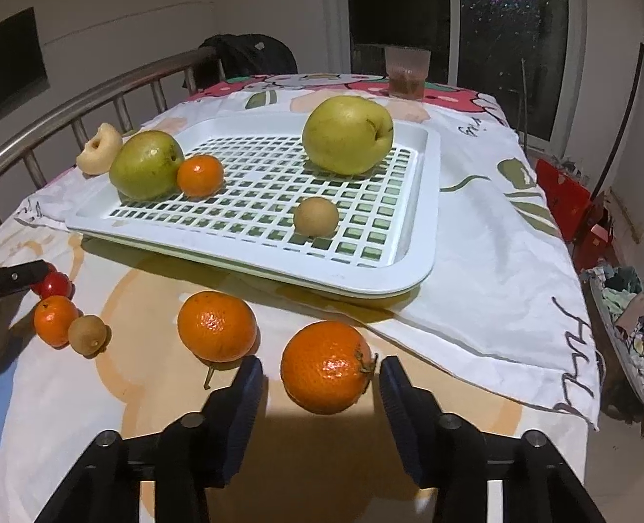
Less than 250 mm from the camera: is that where the spot at column 528, row 350 is? Return a boolean. Answer: True
Tell me how far into the scene the spot at column 158, row 274 sits, measured from the camera. A rough figure will do. Use a full sentence. Answer: Along the camera's viewing axis, the spot at column 158, row 274 is 195 mm out.
What depth does the camera see the spot at column 128, row 253 at? A rough figure will do. Use a full sentence. Answer: Judging by eye, the spot at column 128, row 253 is 218 mm from the camera.
Range to the spot at column 486, row 440? A rough figure will do. Use a full sentence. Answer: Along the camera's viewing axis, the spot at column 486, row 440 is 68 mm out.
whether the spot at column 497, row 209 is farther from the viewer than the spot at column 286, row 334
Return a boolean. Answer: True
Any idea how far the spot at column 497, row 209 is from the spot at column 158, row 274? A rough figure will do. Use a full sentence. Answer: The distance from the spot at column 497, row 209 to the spot at column 158, row 274 is 261 mm.
What is the distance between the camera and the spot at column 383, row 314? A rough figure will do. Use a full sentence. Answer: In this image, the depth of the spot at column 383, row 314 is roughly 154 mm.
Roughly how far is the spot at column 486, row 440 from the spot at column 383, row 314 in the actual scene? A rough figure will do. Use a full sentence. Answer: The spot at column 486, row 440 and the spot at column 383, row 314 sit about 91 mm from each other.
